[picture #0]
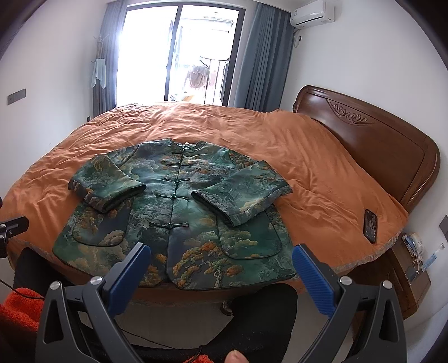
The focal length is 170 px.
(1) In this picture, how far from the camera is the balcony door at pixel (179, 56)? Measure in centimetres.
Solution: about 212.8 cm
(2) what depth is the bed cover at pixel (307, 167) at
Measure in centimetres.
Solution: about 80.5 cm
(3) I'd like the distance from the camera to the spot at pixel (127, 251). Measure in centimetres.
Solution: about 29.2 cm
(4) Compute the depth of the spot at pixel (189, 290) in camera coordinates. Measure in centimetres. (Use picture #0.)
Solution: about 27.1 cm
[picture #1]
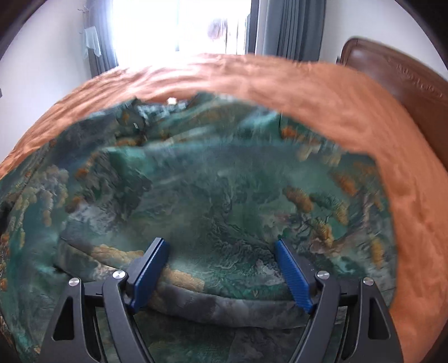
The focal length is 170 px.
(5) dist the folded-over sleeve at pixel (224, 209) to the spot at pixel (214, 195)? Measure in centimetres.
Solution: about 1.5 cm
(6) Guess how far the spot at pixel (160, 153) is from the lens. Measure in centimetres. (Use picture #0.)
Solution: about 63.1 cm
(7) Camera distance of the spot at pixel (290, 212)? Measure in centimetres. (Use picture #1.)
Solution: about 12.5 cm
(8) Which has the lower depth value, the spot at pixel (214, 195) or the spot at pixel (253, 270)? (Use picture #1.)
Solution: the spot at pixel (253, 270)
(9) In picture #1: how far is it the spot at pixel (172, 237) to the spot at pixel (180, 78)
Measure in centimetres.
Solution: about 47.6 cm
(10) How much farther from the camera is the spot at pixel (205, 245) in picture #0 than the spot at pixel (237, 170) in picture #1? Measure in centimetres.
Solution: 18.3 cm
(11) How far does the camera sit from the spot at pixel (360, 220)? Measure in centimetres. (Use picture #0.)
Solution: about 52.9 cm
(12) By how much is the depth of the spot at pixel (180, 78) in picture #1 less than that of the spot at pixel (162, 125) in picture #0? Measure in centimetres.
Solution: 53.1 cm
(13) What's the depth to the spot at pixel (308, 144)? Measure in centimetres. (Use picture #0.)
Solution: about 101.6 cm
